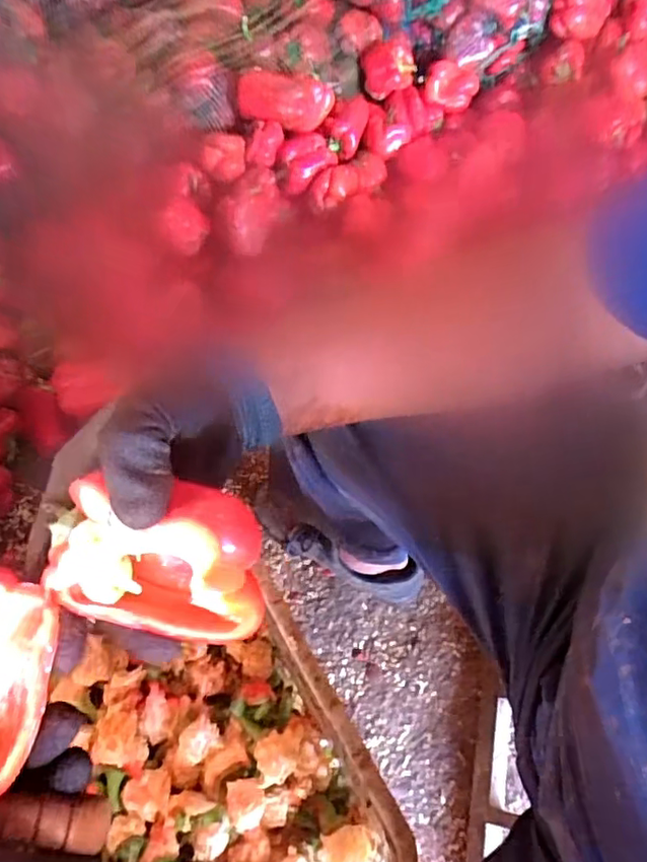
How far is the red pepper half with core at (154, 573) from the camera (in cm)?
27.7
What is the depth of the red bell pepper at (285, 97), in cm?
105.7
